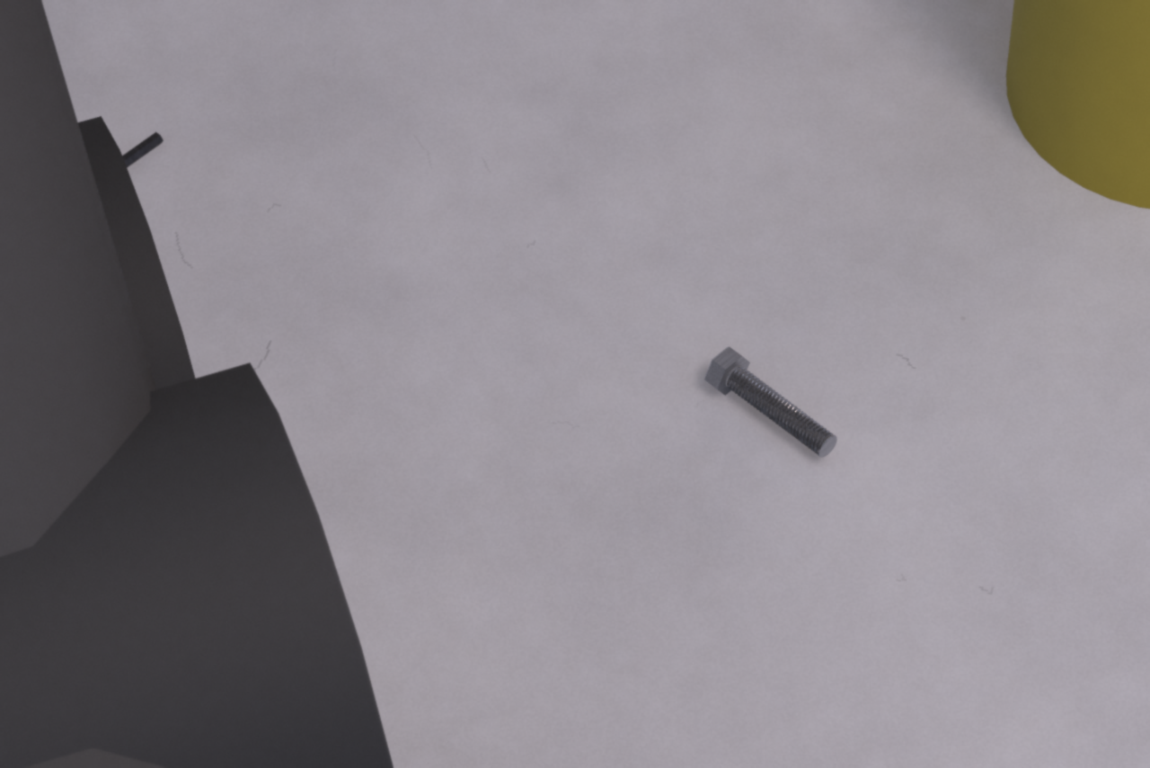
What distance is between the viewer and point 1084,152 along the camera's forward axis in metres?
0.794

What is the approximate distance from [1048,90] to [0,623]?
41.7 centimetres

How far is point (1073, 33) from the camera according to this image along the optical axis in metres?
0.771

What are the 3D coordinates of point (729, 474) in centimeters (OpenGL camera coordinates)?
(3.4, -2.0, -75.3)

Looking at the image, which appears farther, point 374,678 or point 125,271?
point 374,678

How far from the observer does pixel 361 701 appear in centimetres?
43.6

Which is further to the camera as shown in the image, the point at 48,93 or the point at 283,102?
the point at 283,102

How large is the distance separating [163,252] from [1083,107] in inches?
8.53

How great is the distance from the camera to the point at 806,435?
29.56 inches

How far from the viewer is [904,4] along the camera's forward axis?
84.2 centimetres

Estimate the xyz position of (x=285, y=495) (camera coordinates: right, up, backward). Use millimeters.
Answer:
(-38, -14, -441)

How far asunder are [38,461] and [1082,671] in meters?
0.334

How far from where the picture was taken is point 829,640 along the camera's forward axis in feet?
2.376

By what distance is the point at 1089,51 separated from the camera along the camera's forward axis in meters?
0.770

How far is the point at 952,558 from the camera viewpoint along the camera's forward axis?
0.737 metres

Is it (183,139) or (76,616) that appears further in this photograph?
(183,139)

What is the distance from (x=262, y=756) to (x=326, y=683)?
0.040ft
